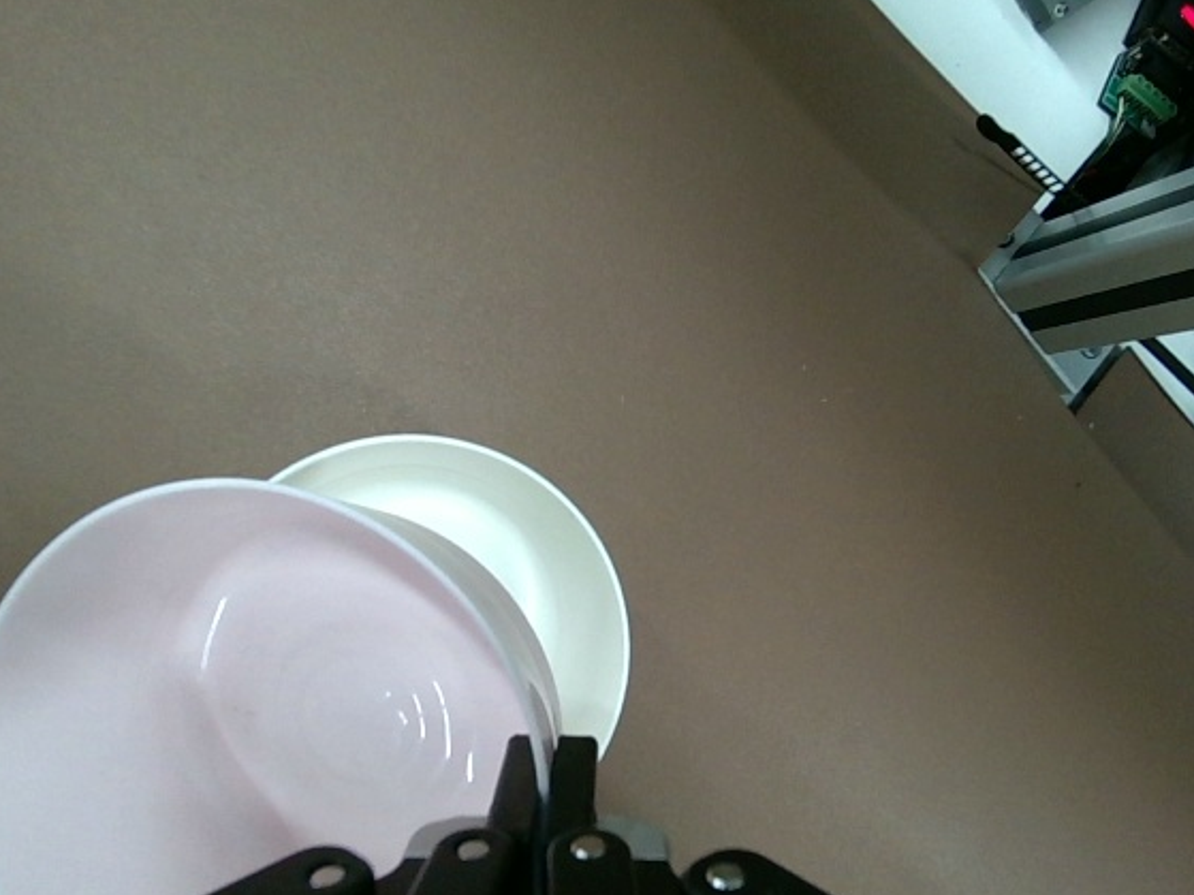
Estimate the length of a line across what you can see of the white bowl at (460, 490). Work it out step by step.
Physical size ~ 11.0 cm
Opposite edges: (364, 439), (628, 669)
Size in the image = sqrt((628 - 364)**2 + (669 - 439)**2) = 350 px
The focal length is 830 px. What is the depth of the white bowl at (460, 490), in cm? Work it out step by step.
Distance from the camera = focal length * physical size / size in the image = 830 * 11.0 / 350 = 26.1 cm
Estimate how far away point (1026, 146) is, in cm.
33.5
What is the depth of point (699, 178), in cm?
29.1
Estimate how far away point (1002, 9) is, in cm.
33.3
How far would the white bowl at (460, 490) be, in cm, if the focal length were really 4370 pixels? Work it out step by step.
Distance from the camera = focal length * physical size / size in the image = 4370 * 11.0 / 350 = 137.3 cm
